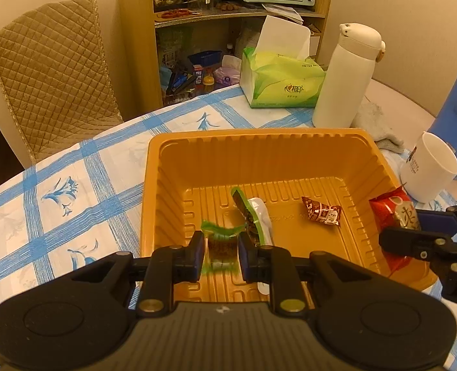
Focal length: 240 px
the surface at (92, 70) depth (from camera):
71.6 centimeters
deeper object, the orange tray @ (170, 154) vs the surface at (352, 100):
the surface at (352, 100)
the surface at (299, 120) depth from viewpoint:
38.9 centimeters
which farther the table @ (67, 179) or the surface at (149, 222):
the table @ (67, 179)
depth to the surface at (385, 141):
35.2 centimeters
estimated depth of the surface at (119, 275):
7.5 centimeters
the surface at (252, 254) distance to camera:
10.2 centimeters
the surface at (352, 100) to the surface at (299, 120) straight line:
10.3 centimeters
